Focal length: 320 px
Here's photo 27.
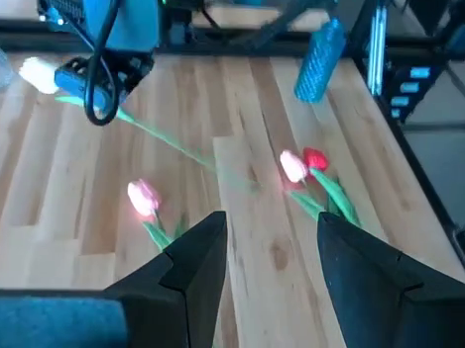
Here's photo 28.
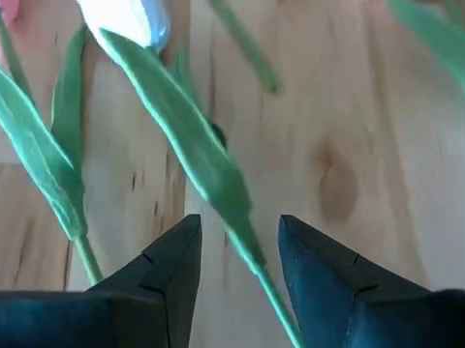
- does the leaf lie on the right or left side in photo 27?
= right
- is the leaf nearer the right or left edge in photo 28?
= left
